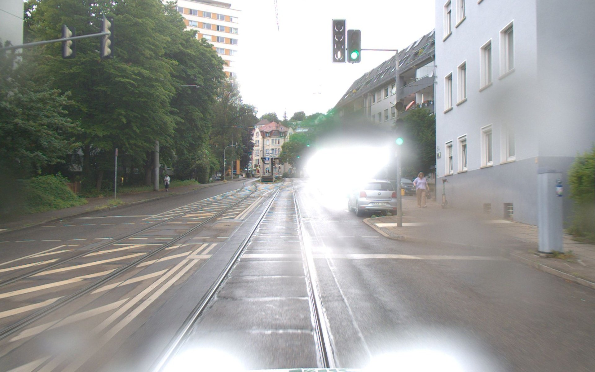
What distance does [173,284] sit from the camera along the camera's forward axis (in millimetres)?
7937

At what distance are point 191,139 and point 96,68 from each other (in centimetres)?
2693

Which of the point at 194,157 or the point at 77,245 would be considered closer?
the point at 77,245

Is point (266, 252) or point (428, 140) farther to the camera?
point (428, 140)

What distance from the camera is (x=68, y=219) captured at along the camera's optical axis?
68.7 feet

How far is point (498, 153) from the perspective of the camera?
1788 cm

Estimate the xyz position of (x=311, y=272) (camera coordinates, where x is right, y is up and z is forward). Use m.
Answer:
(0.16, -1.52, 8.89)

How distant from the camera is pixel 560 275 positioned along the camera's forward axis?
8.72 m

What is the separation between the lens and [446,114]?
2371 cm

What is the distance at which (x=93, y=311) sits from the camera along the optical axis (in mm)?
6528

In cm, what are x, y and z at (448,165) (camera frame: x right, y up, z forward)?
(696, 80, 2378)

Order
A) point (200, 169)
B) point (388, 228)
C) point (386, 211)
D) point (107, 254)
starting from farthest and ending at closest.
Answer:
point (200, 169), point (386, 211), point (388, 228), point (107, 254)

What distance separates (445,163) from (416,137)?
2102 centimetres

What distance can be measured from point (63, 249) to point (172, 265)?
14.9 feet

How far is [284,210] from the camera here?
24.6m

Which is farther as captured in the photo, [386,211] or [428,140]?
[428,140]

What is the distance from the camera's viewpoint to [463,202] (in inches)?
840

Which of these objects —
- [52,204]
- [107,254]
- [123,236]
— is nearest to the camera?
[107,254]

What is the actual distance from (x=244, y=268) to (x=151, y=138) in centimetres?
2644

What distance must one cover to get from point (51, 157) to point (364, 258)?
16.7 metres

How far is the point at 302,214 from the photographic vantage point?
2181 cm

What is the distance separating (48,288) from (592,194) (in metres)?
11.3

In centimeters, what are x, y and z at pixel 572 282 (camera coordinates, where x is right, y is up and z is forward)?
(446, -156, 828)
